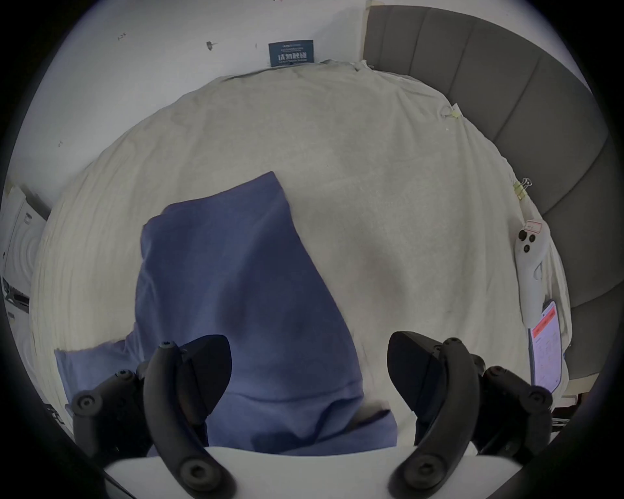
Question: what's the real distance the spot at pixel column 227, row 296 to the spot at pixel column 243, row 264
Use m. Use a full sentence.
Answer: From the spot at pixel column 227, row 296 to the spot at pixel column 243, row 264 it is 0.028 meters.

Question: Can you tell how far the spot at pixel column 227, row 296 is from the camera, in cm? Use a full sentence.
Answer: Measured from the camera, the spot at pixel column 227, row 296 is 13.1 centimeters away.

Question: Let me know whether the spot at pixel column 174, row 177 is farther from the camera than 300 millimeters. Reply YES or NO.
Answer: NO

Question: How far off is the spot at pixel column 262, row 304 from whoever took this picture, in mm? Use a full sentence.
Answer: From the lens, the spot at pixel column 262, row 304 is about 128 millimeters away.

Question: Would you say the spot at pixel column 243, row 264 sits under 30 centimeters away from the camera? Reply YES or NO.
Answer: YES

